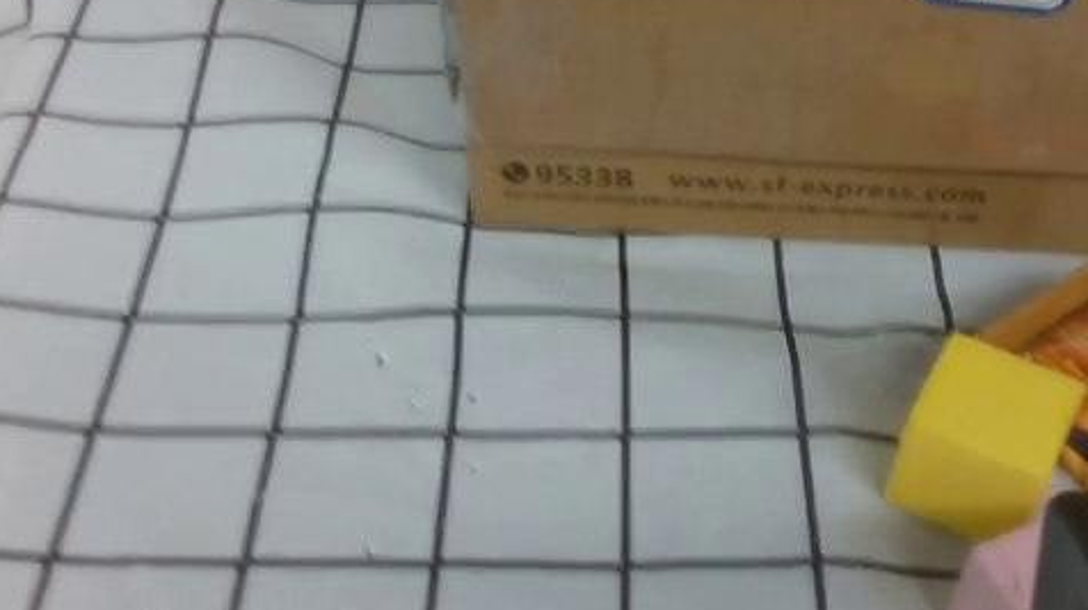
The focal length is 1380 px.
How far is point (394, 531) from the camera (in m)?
0.365
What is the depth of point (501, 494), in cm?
37.3
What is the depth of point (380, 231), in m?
0.436
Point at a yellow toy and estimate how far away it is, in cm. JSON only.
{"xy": [990, 419], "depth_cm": 34.6}
